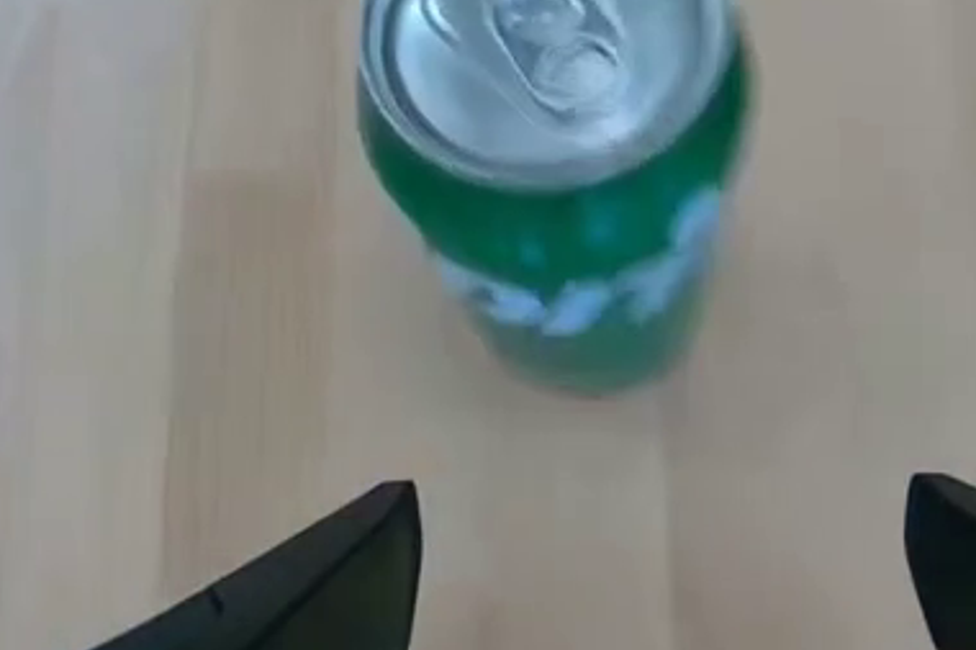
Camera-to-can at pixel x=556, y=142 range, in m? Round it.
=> ~0.12 m
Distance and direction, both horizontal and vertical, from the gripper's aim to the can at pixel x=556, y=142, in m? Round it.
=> 0.01 m to the left; 0.05 m up
